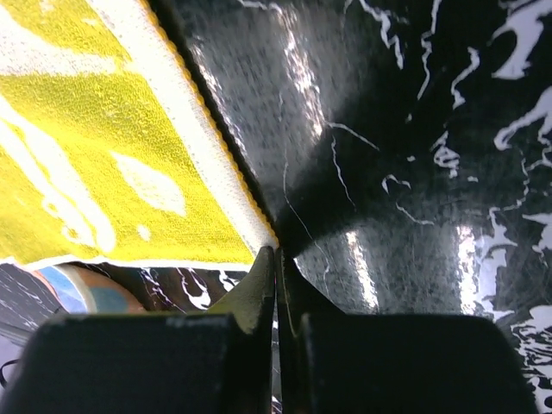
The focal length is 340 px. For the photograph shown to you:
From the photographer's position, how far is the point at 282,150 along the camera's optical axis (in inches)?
4.45

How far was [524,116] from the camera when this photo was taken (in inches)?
3.12

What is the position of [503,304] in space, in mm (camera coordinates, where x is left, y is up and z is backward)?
(-81, -34, -121)

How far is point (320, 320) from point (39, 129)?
16.2 cm

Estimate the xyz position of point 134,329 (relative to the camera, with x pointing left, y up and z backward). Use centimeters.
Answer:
(1.4, -1.2, -3.3)

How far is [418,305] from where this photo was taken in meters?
0.139

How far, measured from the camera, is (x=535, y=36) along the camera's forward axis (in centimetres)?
6.9

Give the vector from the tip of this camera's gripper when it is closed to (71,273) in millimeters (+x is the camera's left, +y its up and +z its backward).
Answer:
(149, -26, -92)

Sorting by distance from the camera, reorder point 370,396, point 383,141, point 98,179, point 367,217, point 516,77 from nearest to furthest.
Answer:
point 370,396 → point 516,77 → point 383,141 → point 367,217 → point 98,179

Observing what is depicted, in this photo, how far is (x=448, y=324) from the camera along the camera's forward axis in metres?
0.033

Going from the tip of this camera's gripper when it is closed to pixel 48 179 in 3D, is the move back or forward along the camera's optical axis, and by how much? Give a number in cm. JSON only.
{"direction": "forward", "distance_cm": 2.3}

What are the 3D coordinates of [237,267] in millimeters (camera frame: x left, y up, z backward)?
(21, -28, -166)

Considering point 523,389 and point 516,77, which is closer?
point 523,389

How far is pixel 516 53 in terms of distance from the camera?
0.236ft

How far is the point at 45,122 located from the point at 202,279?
4.27 inches

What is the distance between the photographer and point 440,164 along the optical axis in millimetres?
95

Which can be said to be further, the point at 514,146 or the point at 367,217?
the point at 367,217

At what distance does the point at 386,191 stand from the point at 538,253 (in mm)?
49

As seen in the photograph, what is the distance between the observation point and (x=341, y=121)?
98mm

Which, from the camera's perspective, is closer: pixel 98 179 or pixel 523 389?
pixel 523 389

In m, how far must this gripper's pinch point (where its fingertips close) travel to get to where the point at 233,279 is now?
0.044

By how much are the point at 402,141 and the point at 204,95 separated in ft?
0.208

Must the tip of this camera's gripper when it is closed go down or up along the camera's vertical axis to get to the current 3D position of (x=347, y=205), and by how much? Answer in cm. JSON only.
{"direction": "up", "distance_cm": 2.1}

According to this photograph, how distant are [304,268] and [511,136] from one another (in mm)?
94

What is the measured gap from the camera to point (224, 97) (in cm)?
10.8

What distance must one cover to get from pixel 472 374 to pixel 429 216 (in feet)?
0.278

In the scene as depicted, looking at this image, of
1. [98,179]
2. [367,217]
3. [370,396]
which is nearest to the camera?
[370,396]
